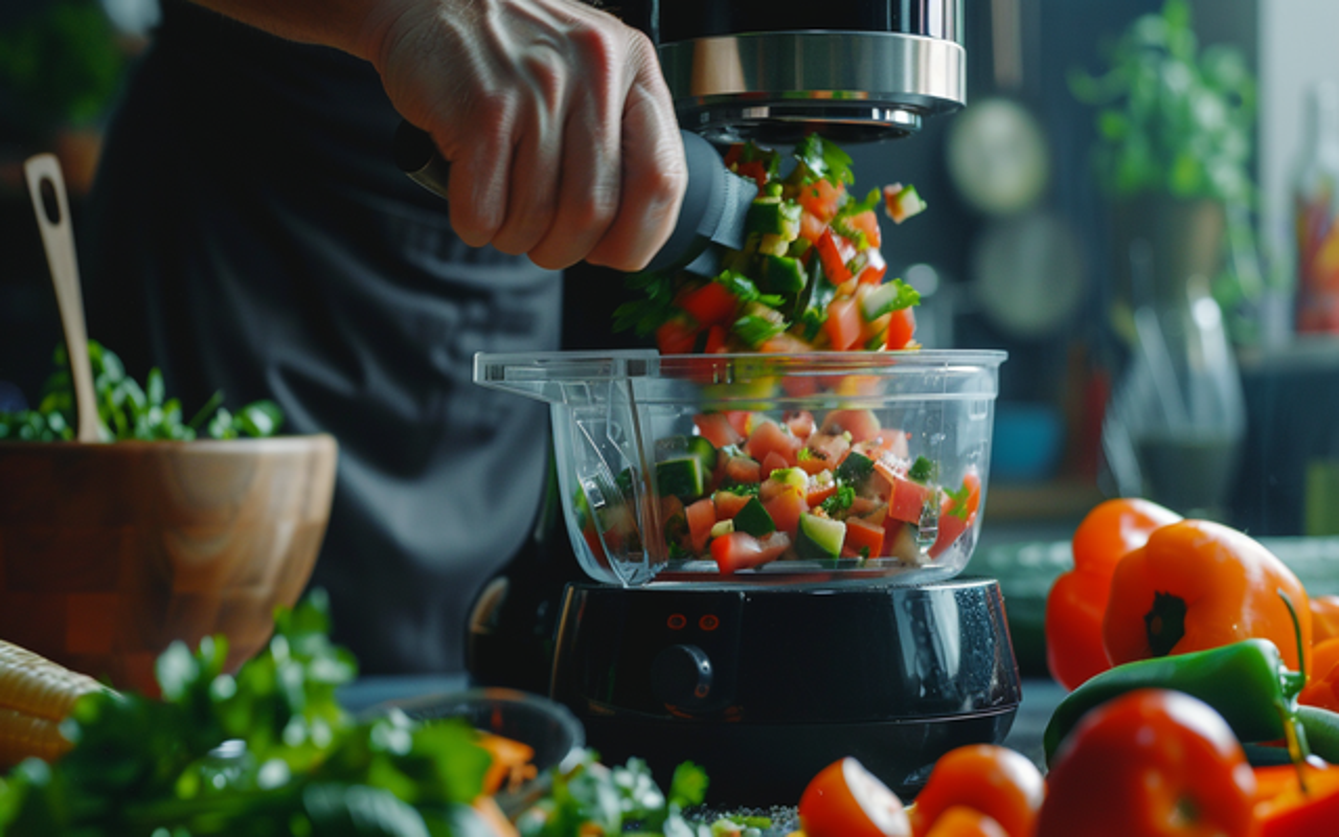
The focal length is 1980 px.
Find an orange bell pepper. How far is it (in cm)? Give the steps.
Pixel: (1204, 597)
Endpoints: (1111, 595), (1306, 597)
Apparent span = √((1306 - 1111)² + (597 - 595)²) = 195 px
Physical span ≈ 9.2 cm
Distance = focal length × physical span / apparent span = 1980 × 9.2 / 195 = 93.4 cm
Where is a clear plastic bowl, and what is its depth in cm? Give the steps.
Pixel: (773, 457)
Endpoints: (475, 381), (986, 473)
Apparent span = √((986 - 475)² + (473 - 381)²) = 519 px
Physical span ≈ 23.2 cm
Distance = focal length × physical span / apparent span = 1980 × 23.2 / 519 = 88.5 cm
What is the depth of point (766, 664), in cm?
85.2
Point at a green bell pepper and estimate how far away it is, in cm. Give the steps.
Pixel: (1206, 679)
Endpoints: (1061, 702), (1304, 681)
Apparent span = √((1304 - 1061)² + (702 - 681)²) = 244 px
Physical span ≈ 9.6 cm
Distance = focal length × physical span / apparent span = 1980 × 9.6 / 244 = 77.9 cm
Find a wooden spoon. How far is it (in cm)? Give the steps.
Pixel: (63, 281)
Endpoints: (42, 155), (93, 440)
Apparent span = √((93 - 42)² + (440 - 155)²) = 290 px
Physical span ≈ 15.0 cm
Distance = focal length × physical span / apparent span = 1980 × 15.0 / 290 = 102.4 cm
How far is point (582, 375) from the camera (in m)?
0.89
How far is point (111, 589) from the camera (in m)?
0.98
